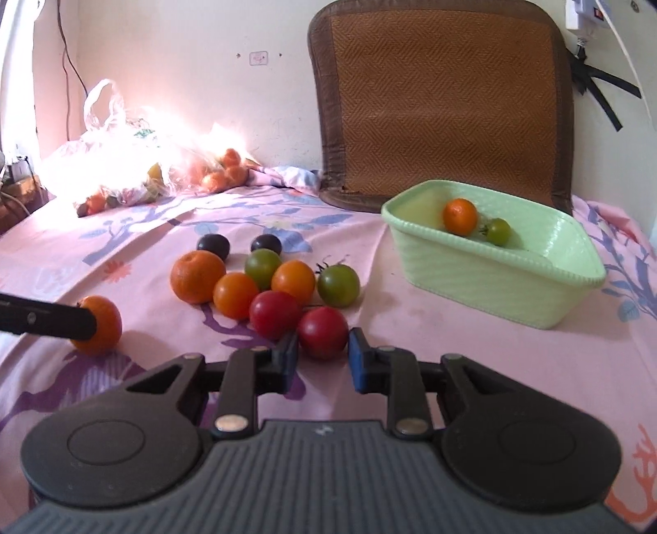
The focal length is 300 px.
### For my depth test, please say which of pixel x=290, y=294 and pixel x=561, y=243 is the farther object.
Pixel x=561, y=243.

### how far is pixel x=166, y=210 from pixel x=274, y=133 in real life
About 0.216 m.

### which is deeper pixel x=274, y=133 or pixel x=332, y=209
Pixel x=274, y=133.

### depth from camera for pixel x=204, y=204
About 0.375 m.

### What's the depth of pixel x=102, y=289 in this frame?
About 0.213 m.

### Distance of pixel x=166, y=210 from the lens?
About 0.368 m.

